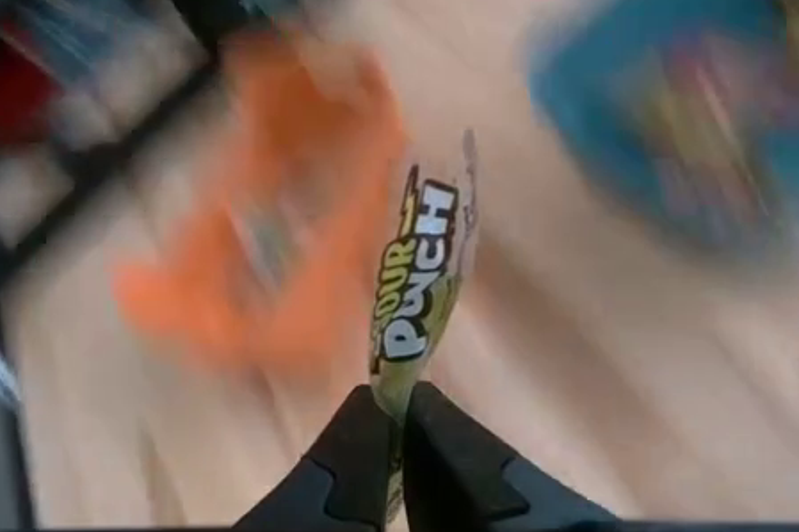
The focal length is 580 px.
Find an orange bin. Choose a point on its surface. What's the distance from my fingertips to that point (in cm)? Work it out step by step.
Where the fingertips would meet: pixel (398, 408), depth ≈ 10.9 cm
Orange bin: pixel (308, 130), depth ≈ 42.9 cm
Ahead = object depth - fingertip depth = 42.9 - 10.9 = 32.0 cm
Right of the fingertips ≈ -3.5 cm
Down from the fingertips ≈ -15.1 cm
Total distance = sqrt(ahead^2 + right^2 + down^2) = sqrt(32.0^2 + (-3.5)^2 + (-15.1)^2) = 35.6 cm
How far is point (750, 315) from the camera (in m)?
0.26
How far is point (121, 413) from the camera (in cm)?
43.3
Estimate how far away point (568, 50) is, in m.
0.35
